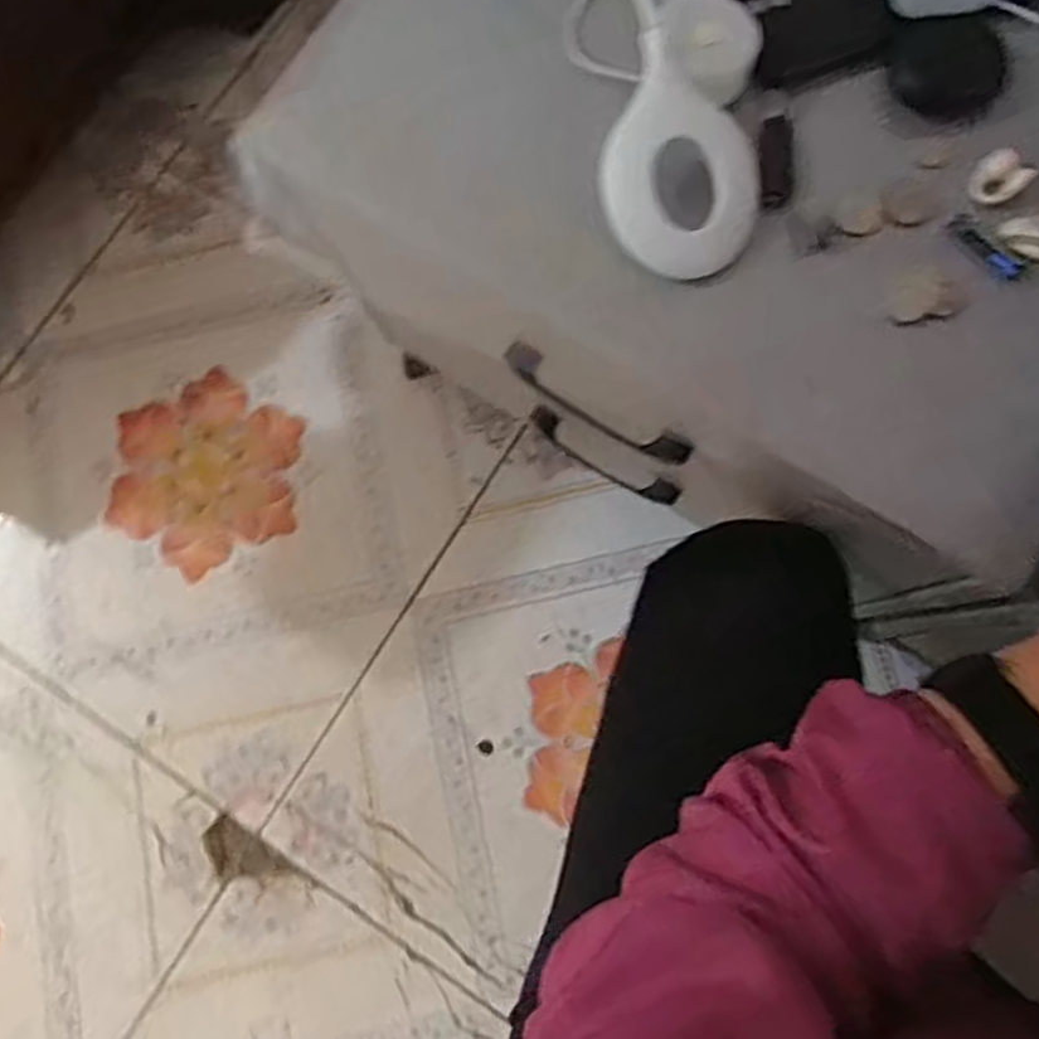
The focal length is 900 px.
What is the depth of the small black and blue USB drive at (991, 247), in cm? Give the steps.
Opposite edges: (951, 219), (1021, 278)
Physical span ~ 4.7 cm
Apparent span = sqrt((1021 - 951)**2 + (278 - 219)**2) = 92 px
Distance from the camera = focal length * physical span / apparent span = 900 * 4.7 / 92 = 46.0 cm
